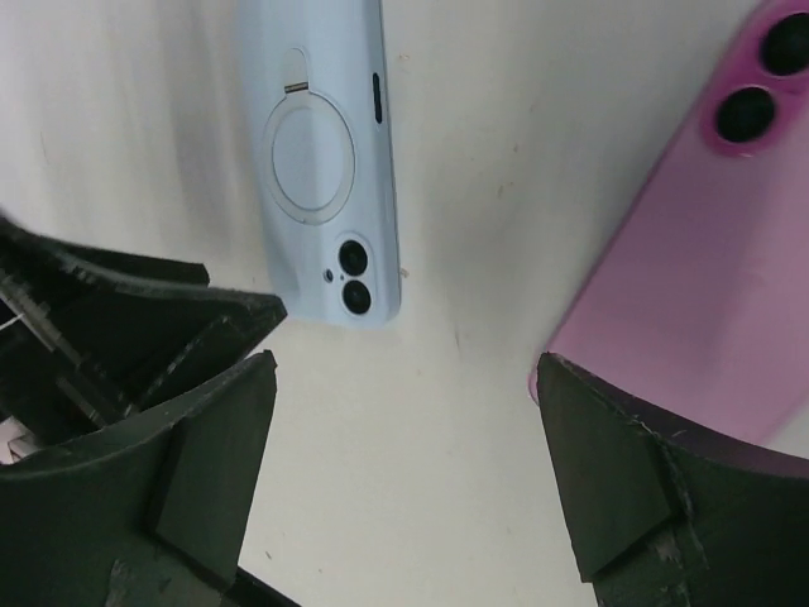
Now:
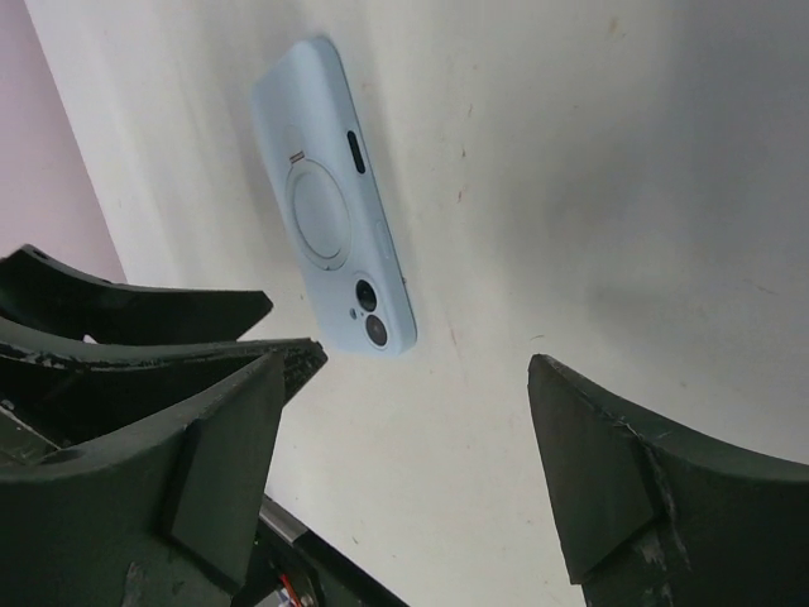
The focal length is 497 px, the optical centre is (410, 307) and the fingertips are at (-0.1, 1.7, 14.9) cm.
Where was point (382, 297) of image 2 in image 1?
[375, 262]
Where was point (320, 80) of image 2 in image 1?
[351, 10]
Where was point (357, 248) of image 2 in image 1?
[354, 204]
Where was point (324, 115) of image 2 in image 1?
[349, 46]
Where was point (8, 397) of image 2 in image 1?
out of view
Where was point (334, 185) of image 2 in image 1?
[342, 126]
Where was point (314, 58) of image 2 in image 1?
out of view
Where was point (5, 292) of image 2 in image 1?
out of view
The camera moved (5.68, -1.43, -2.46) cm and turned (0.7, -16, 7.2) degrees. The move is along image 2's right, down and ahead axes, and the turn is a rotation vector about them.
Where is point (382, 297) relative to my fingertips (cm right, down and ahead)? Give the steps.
In image 1: (375, 262)
Lens distortion: small
With the camera's turn undone = (375, 262) rotated by (-0.7, 16, -7.2) degrees = (510, 263)
Parallax in x = 510 − 382 = 128 px
Pixels from centre = 510 − 410 = 100 px
Depth = (focal length × move right − pixels from centre × move ahead) ÷ parallax = (497 × 5.68 − 100 × (-2.46)) ÷ 128 = (2822.96 − (-246)) ÷ 128 = 3068.96 ÷ 128 = 24.0 cm
Right of the camera = (x − centre x) × depth ÷ focal length = (382 − 410) × 24.0 ÷ 497 = -1.4 cm
Down from the camera = (y − centre y) × depth ÷ focal length = (297 − 307) × 24.0 ÷ 497 = -0.5 cm
Offset = (right, down, depth) − fingertips = (-1.4, -0.5, 24.0) − (-0.1, 1.7, 14.9) = (-1.3, -2.2, 9.1) cm
Between the fingers? no
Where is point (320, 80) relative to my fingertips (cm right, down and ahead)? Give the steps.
In image 1: (351, 10)
Lens distortion: small
With the camera's turn undone = (351, 10) rotated by (-0.7, 16, -7.2) degrees = (454, 20)
Parallax in x = 454 − 320 = 134 px
Pixels from centre = 454 − 410 = 44 px
Depth = (focal length × move right − pixels from centre × move ahead) ÷ parallax = (497 × 5.68 − 44 × (-2.46)) ÷ 134 = (2822.96 − (-108.24)) ÷ 134 = 2931.2 ÷ 134 = 21.9 cm
Right of the camera = (x − centre x) × depth ÷ focal length = (320 − 410) × 21.9 ÷ 497 = -4.0 cm
Down from the camera = (y − centre y) × depth ÷ focal length = (80 − 307) × 21.9 ÷ 497 = -10.0 cm
Offset = (right, down, depth) − fingertips = (-4.0, -10.0, 21.9) − (-0.1, 1.7, 14.9) = (-3.9, -11.7, 7.0) cm
Between the fingers? no
